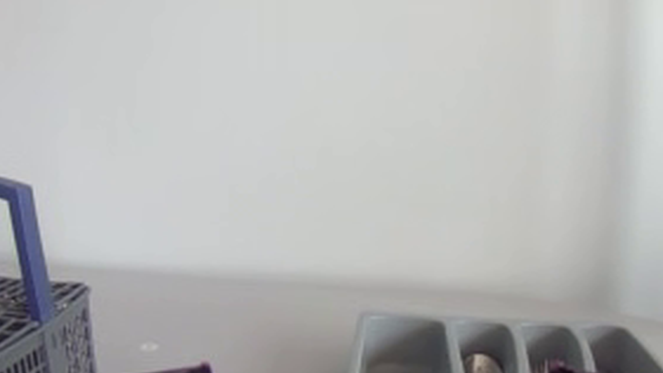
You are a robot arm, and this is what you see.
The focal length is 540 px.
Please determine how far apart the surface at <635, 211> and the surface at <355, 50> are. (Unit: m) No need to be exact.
roughly 0.51 m
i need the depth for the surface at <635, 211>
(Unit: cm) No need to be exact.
roughly 77 cm
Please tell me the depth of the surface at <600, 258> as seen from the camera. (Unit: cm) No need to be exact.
roughly 78 cm
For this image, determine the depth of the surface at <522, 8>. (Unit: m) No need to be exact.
roughly 0.75 m
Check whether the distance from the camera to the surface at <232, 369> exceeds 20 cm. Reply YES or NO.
YES
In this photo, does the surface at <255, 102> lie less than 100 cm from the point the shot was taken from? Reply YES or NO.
YES
